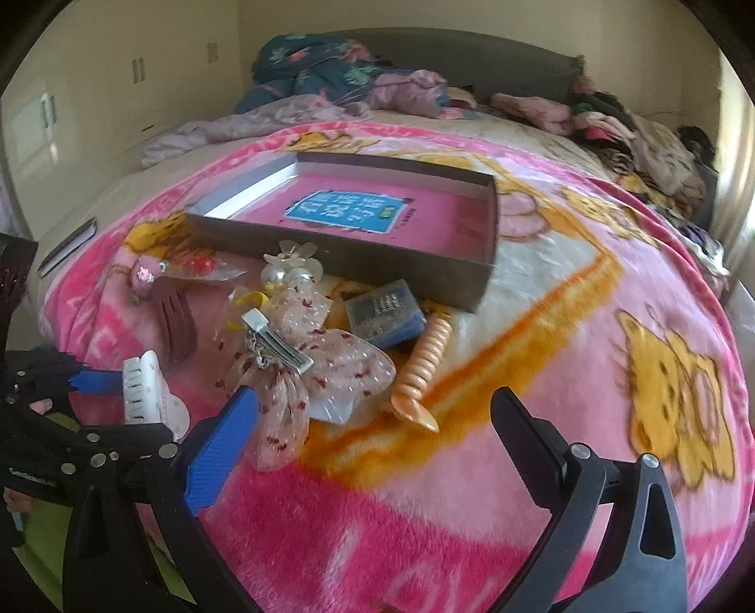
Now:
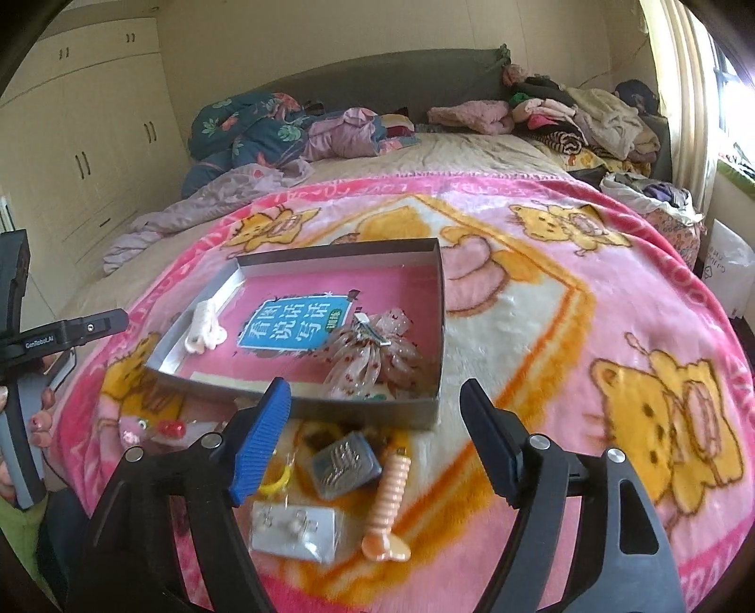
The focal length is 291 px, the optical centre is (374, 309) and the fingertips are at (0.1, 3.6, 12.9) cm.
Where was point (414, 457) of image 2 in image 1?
[454, 329]
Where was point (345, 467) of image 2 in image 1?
[386, 308]
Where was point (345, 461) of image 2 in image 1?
[388, 302]
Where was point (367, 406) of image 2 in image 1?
[419, 254]
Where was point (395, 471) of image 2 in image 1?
[436, 332]
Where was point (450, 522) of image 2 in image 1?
[484, 402]
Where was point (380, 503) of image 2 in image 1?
[416, 359]
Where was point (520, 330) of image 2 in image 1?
[558, 263]
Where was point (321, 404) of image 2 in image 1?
[370, 248]
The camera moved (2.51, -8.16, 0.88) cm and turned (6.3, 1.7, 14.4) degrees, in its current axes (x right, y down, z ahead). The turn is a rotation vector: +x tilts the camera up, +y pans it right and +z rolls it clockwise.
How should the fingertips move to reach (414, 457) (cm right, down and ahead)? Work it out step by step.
Match in image 1: (454, 329)
Lens distortion: too large to triangulate
Depth: about 18.3 cm
Right of the camera: about 2.7 cm
Down from the camera: about 10.3 cm
From the fingertips = (right, down, depth) - fingertips = (2.7, 10.3, 18.3) - (0.1, 3.6, 12.9) = (2.6, 6.7, 5.4) cm
Would closing now pinch that exact spot? no
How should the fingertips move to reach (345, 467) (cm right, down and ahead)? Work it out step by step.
Match in image 1: (386, 308)
Lens distortion: too large to triangulate
Depth: about 16.3 cm
Right of the camera: about -1.9 cm
Down from the camera: about 9.9 cm
From the fingertips = (right, down, depth) - fingertips = (-1.9, 9.9, 16.3) - (0.1, 3.6, 12.9) = (-2.0, 6.3, 3.4) cm
Would closing now pinch that exact spot? no
